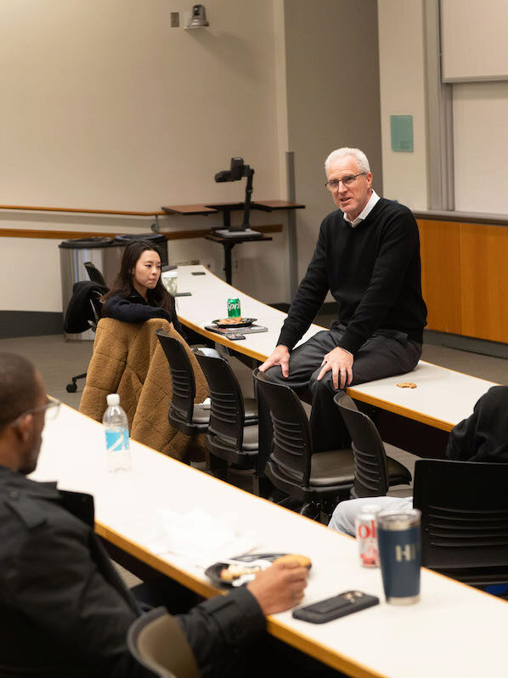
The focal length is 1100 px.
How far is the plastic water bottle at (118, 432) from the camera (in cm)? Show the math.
Edge pixels: (112, 393), (119, 471)
Actual size ~ 23.2 cm
Size in pixels = sqrt((119 - 112)**2 + (471 - 393)**2) = 78 px
Depth = focal length * actual size / size in pixels = 1100 * 23.2 / 78 = 327.2 cm
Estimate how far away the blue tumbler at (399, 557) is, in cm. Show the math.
Edge pixels: (397, 510), (402, 605)
Actual size ~ 19.1 cm
Size in pixels = sqrt((402 - 397)**2 + (605 - 510)**2) = 95 px
Depth = focal length * actual size / size in pixels = 1100 * 19.1 / 95 = 221.2 cm
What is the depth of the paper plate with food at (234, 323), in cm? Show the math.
Edge pixels: (211, 324), (255, 320)
Actual size ~ 23.4 cm
Size in pixels = sqrt((255 - 211)**2 + (324 - 320)**2) = 44 px
Depth = focal length * actual size / size in pixels = 1100 * 23.4 / 44 = 585.0 cm
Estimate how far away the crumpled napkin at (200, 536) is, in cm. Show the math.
Edge pixels: (158, 510), (244, 552)
Actual size ~ 22.5 cm
Size in pixels = sqrt((244 - 158)**2 + (552 - 510)**2) = 96 px
Depth = focal length * actual size / size in pixels = 1100 * 22.5 / 96 = 257.8 cm
